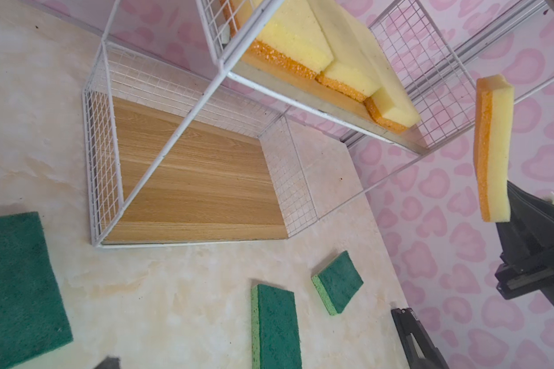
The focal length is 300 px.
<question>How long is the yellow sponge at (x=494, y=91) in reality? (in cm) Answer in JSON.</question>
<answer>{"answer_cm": 12.2}</answer>
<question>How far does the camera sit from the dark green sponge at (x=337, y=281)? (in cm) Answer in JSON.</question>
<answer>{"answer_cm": 53.2}</answer>
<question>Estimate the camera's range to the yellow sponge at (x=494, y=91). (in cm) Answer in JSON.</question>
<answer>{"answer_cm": 24.0}</answer>
